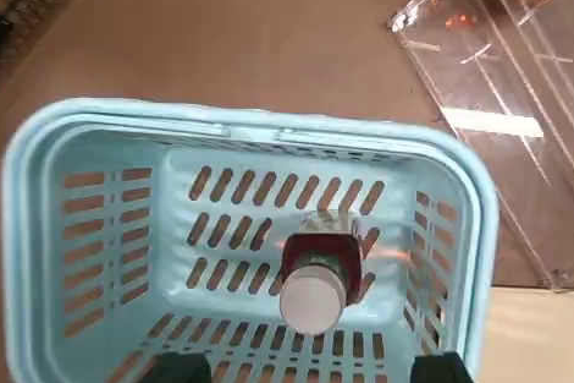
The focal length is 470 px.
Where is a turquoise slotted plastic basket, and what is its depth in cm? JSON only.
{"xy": [149, 211], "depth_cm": 46.2}
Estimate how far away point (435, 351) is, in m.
0.36
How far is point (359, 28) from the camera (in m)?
0.45
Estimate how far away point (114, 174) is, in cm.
39.2
